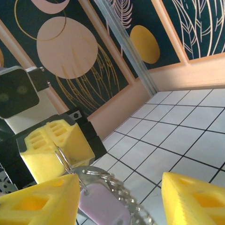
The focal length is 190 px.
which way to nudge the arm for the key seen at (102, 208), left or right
left
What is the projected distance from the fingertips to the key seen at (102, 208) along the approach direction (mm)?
about 17 mm
